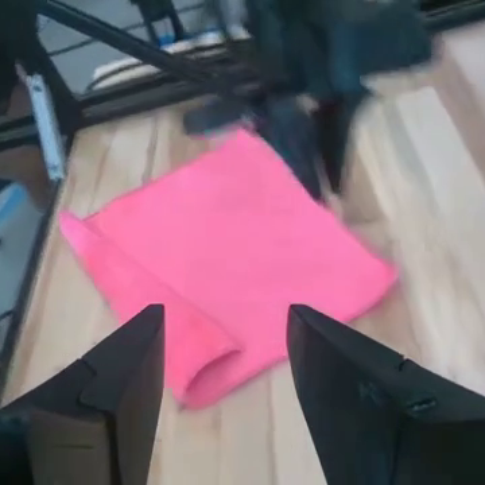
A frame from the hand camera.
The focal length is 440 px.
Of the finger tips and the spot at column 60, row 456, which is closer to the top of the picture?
the finger tips
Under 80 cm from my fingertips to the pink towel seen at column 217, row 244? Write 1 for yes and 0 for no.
1
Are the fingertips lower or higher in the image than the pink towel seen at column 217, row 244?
lower
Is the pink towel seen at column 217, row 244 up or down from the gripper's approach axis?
down
